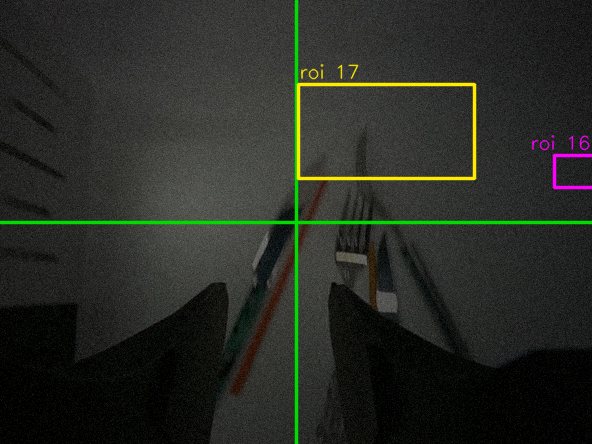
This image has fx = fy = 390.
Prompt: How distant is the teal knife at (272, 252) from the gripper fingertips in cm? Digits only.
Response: 16.8

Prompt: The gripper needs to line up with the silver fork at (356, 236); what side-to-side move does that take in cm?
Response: right: 6.4

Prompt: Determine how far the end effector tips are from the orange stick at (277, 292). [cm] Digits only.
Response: 16.6

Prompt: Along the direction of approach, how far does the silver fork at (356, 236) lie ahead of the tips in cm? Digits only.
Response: 12.6

